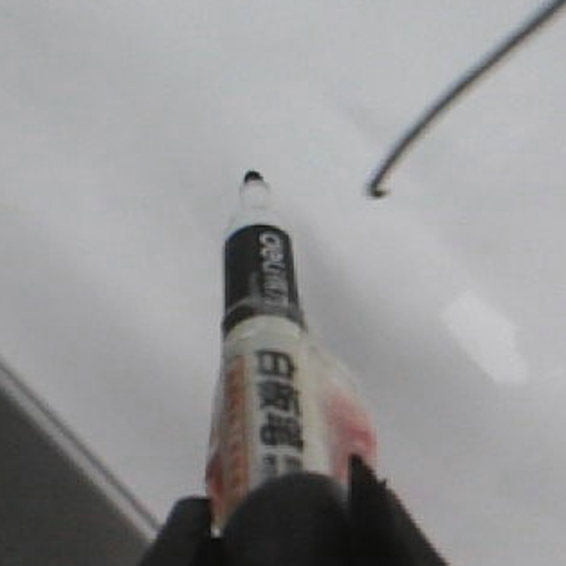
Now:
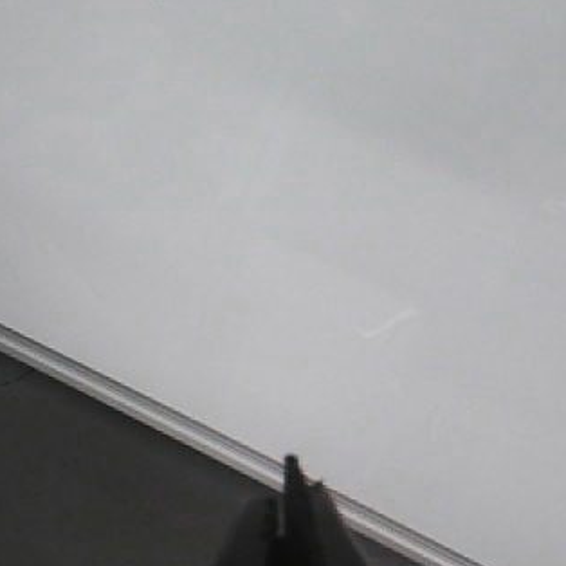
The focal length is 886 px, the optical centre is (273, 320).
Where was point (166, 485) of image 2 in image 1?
hidden
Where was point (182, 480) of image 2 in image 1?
hidden
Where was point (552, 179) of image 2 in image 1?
out of view
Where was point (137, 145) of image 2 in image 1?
hidden
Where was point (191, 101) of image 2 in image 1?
[370, 339]
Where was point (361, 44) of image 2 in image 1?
out of view
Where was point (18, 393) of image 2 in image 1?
hidden
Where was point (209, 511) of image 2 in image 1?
hidden
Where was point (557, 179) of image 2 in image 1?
out of view
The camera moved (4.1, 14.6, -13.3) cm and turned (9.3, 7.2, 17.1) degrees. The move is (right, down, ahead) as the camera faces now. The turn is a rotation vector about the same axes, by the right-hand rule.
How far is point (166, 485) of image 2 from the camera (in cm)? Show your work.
Match in image 1: hidden, so can't triangulate
Depth by eye ≈ 120.7 cm
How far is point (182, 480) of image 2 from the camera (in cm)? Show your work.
Match in image 1: hidden, so can't triangulate
Depth by eye ≈ 121.2 cm
